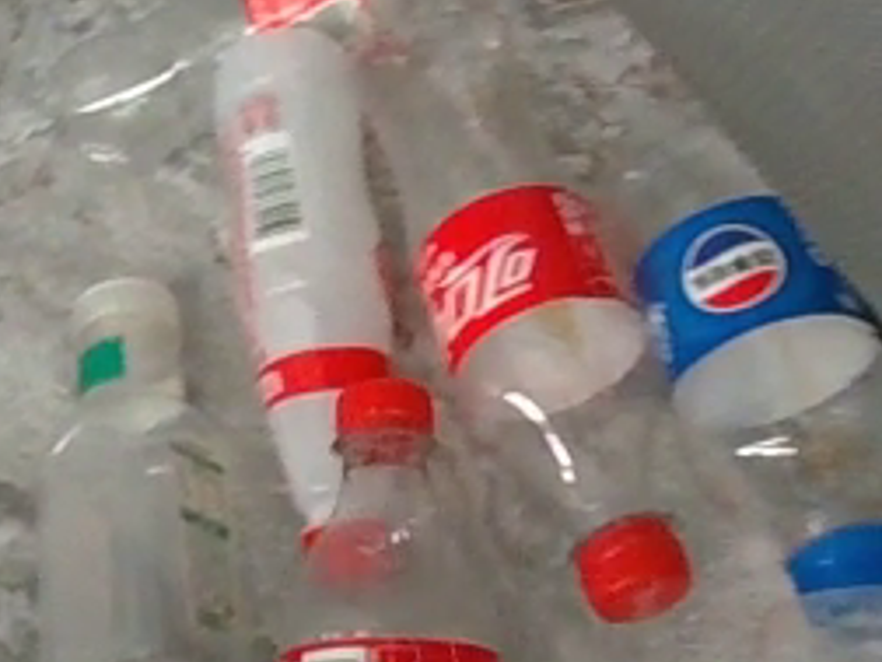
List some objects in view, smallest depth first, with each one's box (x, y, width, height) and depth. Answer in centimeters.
blue label bottle: [634, 196, 234, 186], 37.1 cm
clear plastic bottle: [364, 60, 329, 563], 40.2 cm
white bottle: [214, 28, 178, 497], 47.4 cm

